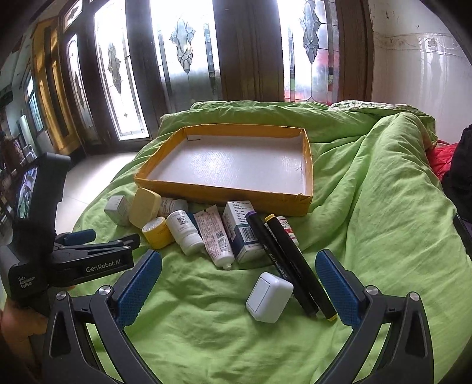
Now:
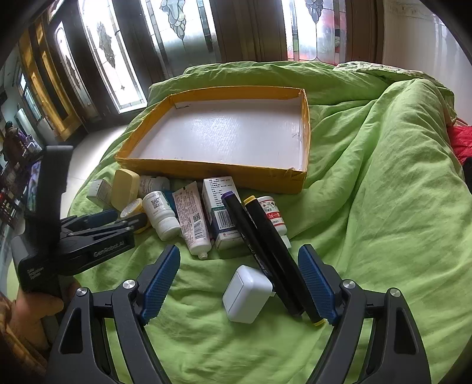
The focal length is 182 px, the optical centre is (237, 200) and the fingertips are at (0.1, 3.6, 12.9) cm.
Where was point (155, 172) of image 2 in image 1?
[174, 195]
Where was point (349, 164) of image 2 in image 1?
[345, 191]
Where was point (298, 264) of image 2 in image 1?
[315, 271]
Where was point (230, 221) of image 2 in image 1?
[252, 236]
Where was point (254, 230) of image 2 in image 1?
[275, 242]
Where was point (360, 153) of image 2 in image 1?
[353, 181]
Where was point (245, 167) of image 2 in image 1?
[261, 193]
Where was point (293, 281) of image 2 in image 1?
[309, 286]
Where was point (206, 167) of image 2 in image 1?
[226, 192]
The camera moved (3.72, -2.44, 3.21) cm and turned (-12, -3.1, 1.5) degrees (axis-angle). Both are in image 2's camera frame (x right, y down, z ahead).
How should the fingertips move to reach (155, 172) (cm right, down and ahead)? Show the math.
Match in image 1: (174, 195)
Lens distortion: too large to triangulate
Depth by eye ≈ 25.9 cm
Right of the camera ≈ -12.6 cm
Down from the camera ≈ -4.2 cm
Offset = (right, down, depth) - fingertips = (-12.6, -4.2, 25.9) - (0.1, 3.6, 12.9) = (-12.7, -7.8, 13.0) cm
Is that point where the fingertips would close? no
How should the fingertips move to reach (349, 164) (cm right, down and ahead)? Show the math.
Match in image 1: (345, 191)
Lens distortion: too large to triangulate
Depth by eye ≈ 20.4 cm
Right of the camera ≈ 14.8 cm
Down from the camera ≈ -4.7 cm
Offset = (right, down, depth) - fingertips = (14.8, -4.7, 20.4) - (0.1, 3.6, 12.9) = (14.7, -8.3, 7.5) cm
Is that point where the fingertips would close? no
